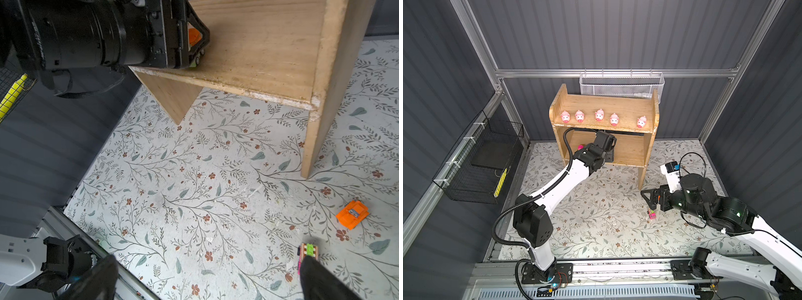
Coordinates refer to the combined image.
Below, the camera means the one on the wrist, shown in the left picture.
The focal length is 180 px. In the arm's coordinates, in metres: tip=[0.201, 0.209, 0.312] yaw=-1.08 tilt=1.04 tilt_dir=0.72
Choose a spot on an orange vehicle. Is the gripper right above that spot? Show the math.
Orange vehicle: at (352, 214)
Going straight down, the gripper lands at: (267, 271)
Gap right in the picture ≈ 0.153 m
Gap up in the picture ≈ 0.075 m
Picture right, in the arm's axes = (cos(yaw), sin(yaw)) = (cos(-1.08), sin(-1.08)) = (0.471, -0.882)
Picture up, in the arm's axes = (-sin(yaw), cos(yaw)) = (0.882, 0.471)
Move = gap right · picture right + gap up · picture up = 0.153 · (0.471, -0.882) + 0.075 · (0.882, 0.471) = (0.138, -0.100) m
Target = tip + move = (0.201, 0.209) + (0.138, -0.100) = (0.339, 0.109) m
Length of the move = √(0.138² + (-0.100)²) = 0.170 m
Lined up (within 0.02 m)? 0.170 ≥ 0.02, so no
